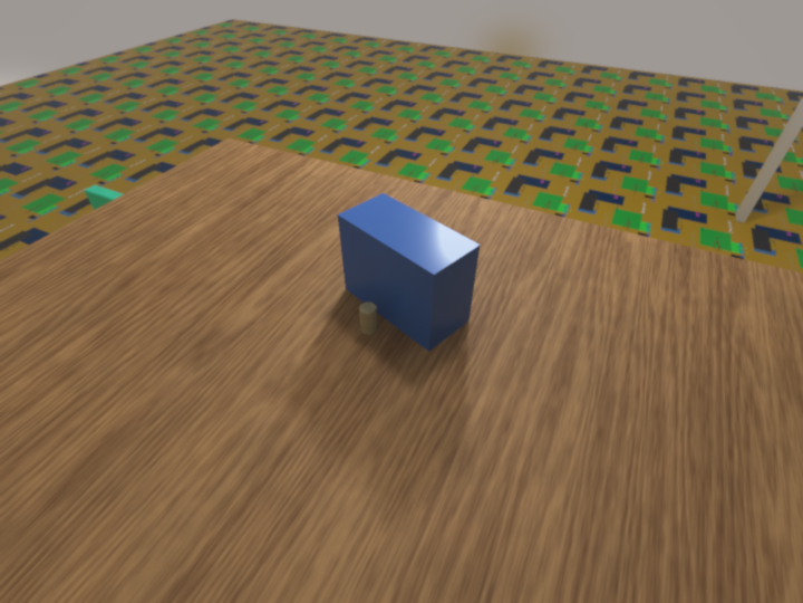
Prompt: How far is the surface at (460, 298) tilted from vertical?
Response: About 0 deg.

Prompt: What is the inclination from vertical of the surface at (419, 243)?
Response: About 90 deg.

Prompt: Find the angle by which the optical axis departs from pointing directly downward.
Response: About 47 deg.

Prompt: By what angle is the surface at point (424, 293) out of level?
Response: About 90 deg.

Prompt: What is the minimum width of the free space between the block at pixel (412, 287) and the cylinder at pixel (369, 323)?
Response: About 0.014m.

